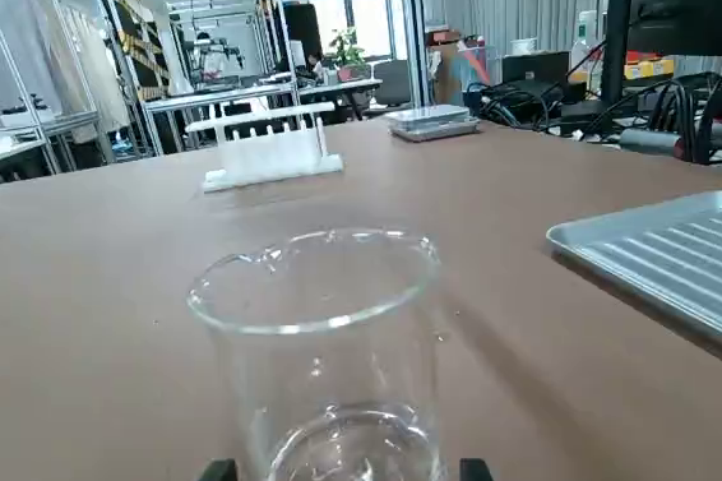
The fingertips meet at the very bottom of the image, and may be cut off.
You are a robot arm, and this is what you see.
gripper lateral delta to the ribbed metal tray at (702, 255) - Right 233mm
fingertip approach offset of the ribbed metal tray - 195mm
